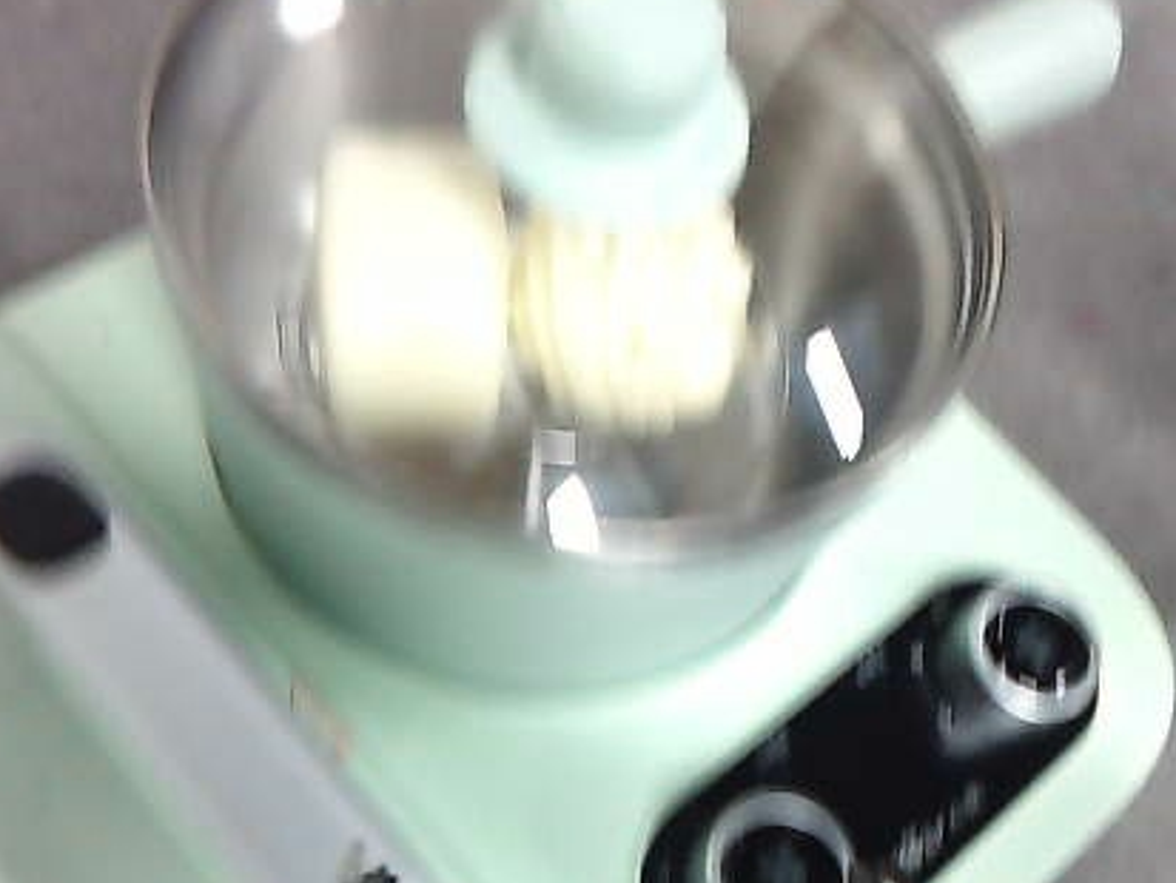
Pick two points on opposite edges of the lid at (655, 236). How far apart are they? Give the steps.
Physical span ≈ 15.7 cm
Opposite edges: (158, 236), (1000, 236)
Apparent span = 1000 - 158 = 842 px
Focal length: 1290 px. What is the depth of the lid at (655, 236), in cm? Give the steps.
Depth = focal length * physical span / apparent span = 1290 * 15.7 / 842 = 24.1 cm
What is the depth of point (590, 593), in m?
0.23
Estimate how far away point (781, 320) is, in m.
0.31
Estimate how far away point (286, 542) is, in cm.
26.0
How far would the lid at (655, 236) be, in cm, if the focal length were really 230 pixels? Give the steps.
Depth = focal length * physical span / apparent span = 230 * 15.7 / 842 = 4.3 cm
